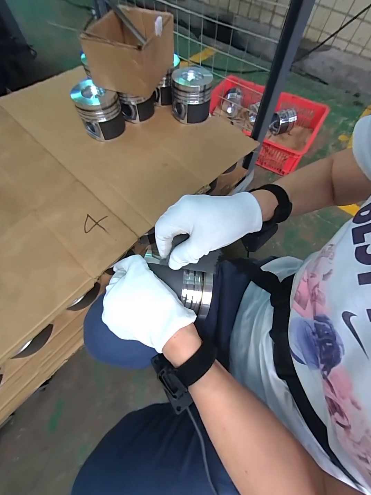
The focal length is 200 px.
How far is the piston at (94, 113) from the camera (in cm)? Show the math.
Edge pixels: (86, 79), (114, 139)
Physical size: about 17.6 cm
Apparent size = sqrt((114 - 86)^2 + (139 - 79)^2) = 66 px
Distance = focal length * physical size / apparent size = 200 * 17.6 / 66 = 53.3 cm
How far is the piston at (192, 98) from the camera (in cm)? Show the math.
Edge pixels: (192, 65), (192, 123)
Physical size: about 16.6 cm
Apparent size = 123 - 65 = 58 px
Distance = focal length * physical size / apparent size = 200 * 16.6 / 58 = 57.2 cm
